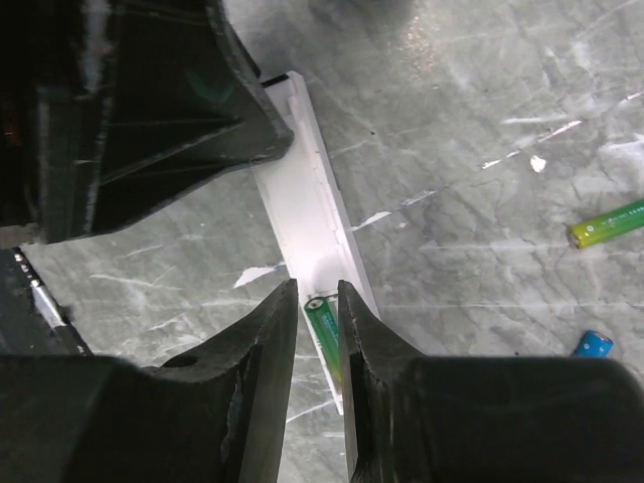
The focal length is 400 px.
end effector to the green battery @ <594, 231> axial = 0.024 metres.
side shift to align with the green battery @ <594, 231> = Right by 0.113 metres.
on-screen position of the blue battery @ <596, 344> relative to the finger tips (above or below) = Below.
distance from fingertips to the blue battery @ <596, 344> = 0.128 metres.
